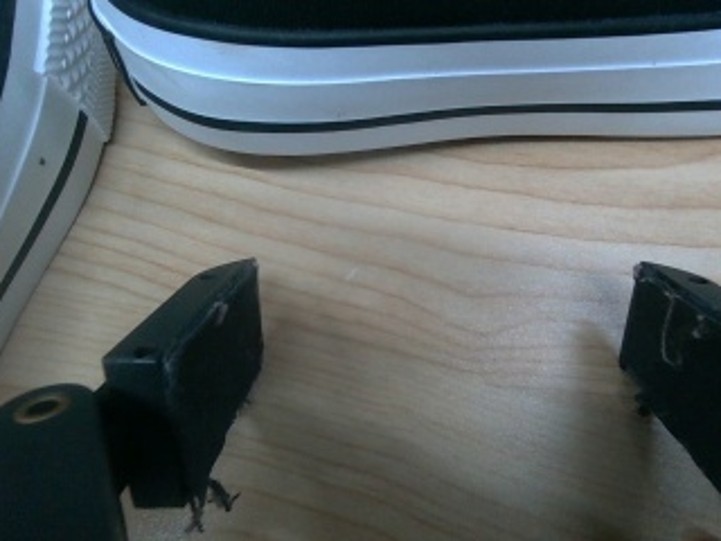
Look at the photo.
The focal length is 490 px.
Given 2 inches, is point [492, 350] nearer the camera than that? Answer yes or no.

no

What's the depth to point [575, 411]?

3.8 inches

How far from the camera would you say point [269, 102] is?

3.9 inches

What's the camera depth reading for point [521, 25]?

3.7 inches

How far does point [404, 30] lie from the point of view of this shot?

3.6 inches

